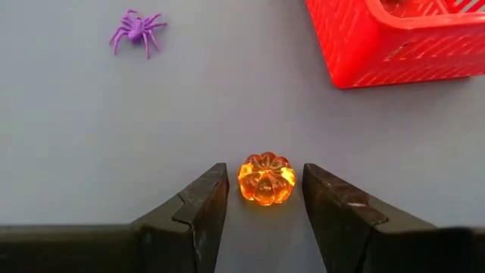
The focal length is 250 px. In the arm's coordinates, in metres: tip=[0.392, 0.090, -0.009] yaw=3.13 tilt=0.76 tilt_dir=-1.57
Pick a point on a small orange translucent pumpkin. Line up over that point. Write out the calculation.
Small orange translucent pumpkin: pixel (265, 180)
Where the gripper would land: (263, 178)
Offset right in the picture ≈ 0.000 m
Offset up in the picture ≈ -0.004 m
Picture right, in the arm's axes = (cos(yaw), sin(yaw)) = (cos(3.13), sin(3.13)) = (-1.000, 0.012)
Picture up, in the arm's axes = (-sin(yaw), cos(yaw)) = (-0.012, -1.000)
Move = offset right × picture right + offset up × picture up = 0.000 × (-1.000, 0.012) + (-0.004) × (-0.012, -1.000) = (0.000, 0.004) m
New position = tip + move = (0.392, 0.090) + (0.000, 0.004) = (0.392, 0.094) m
Length of the move = √(0.000² + 0.004²) = 0.004 m
Lined up before moving (within 0.02 m)? 0.004 < 0.02, so yes
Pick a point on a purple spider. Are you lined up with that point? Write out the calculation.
Purple spider: pixel (137, 32)
Where the gripper would land: (263, 178)
Offset right in the picture ≈ -0.067 m
Offset up in the picture ≈ 0.078 m
Picture right, in the arm's axes = (cos(yaw), sin(yaw)) = (cos(3.13), sin(3.13)) = (-1.000, 0.012)
Picture up, in the arm's axes = (-sin(yaw), cos(yaw)) = (-0.012, -1.000)
Move = offset right × picture right + offset up × picture up = -0.067 × (-1.000, 0.012) + 0.078 × (-0.012, -1.000) = (0.066, -0.079) m
New position = tip + move = (0.392, 0.090) + (0.066, -0.079) = (0.458, 0.011) m
Length of the move = √(0.066² + (-0.079)²) = 0.103 m
Lined up (within 0.02 m)? 0.103 ≥ 0.02, so no
